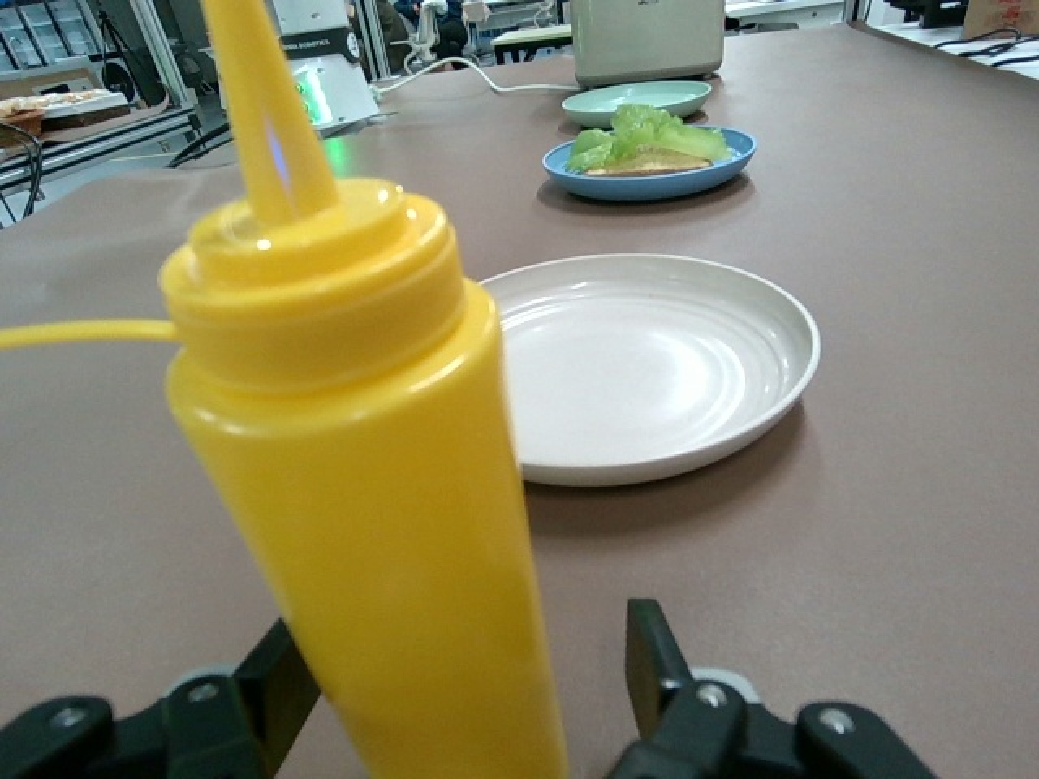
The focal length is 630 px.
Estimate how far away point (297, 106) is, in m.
0.07
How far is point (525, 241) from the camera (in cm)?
50.1
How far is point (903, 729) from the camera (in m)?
0.16
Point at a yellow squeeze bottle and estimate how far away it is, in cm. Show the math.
Location: (336, 393)
Edges: (179, 421), (500, 371)
Apparent size = sqrt((500 - 179)^2 + (421 - 371)^2) = 325 px
Physical size ≈ 4.0 cm
Depth = focal length * physical size / apparent size = 630 * 4.0 / 325 = 7.8 cm
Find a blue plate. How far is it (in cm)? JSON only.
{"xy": [672, 185], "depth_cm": 52.5}
